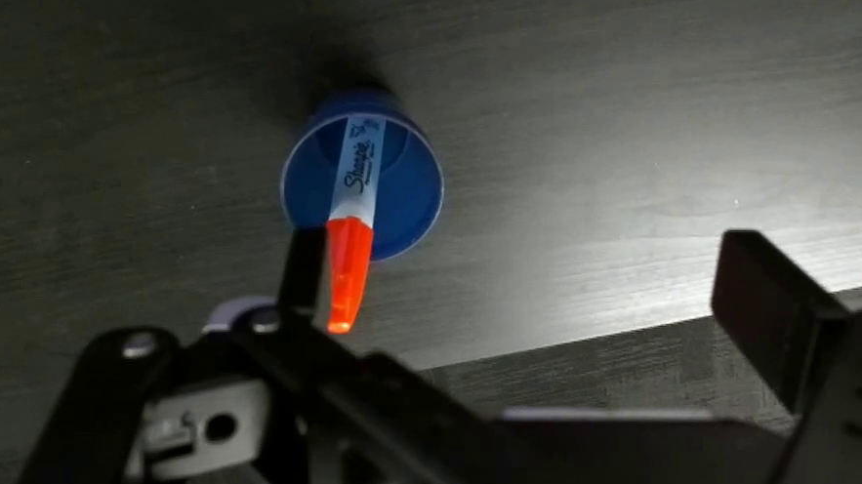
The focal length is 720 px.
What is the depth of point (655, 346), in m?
1.403
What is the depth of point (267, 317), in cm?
11.6
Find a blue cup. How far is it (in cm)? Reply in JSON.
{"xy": [410, 180], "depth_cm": 37.7}
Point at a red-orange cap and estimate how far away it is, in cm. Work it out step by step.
Position in the image: (349, 233)
Endpoints: (349, 218), (349, 330)
Apparent size = 330 − 218 = 112 px
Real size ≈ 5.1 cm
Distance from the camera = focal length × real size / apparent size = 720 × 5.1 / 112 = 32.8 cm
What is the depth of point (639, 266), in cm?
44.8
